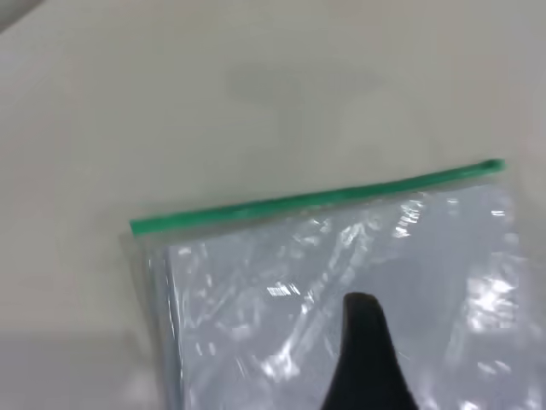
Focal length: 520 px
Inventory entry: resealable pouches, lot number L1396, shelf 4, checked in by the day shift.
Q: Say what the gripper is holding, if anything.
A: Nothing that can be seen
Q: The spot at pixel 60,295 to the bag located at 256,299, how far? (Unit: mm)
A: That's roughly 125 mm.
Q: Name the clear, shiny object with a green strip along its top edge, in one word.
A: Bag
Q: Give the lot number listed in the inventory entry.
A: L1396
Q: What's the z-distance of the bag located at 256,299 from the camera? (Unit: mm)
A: The bag located at 256,299 sits about 365 mm away.
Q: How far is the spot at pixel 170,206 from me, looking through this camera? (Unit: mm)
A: Its depth is about 355 mm.
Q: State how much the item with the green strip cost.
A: The photo doesn't show its price, so I can't tell.
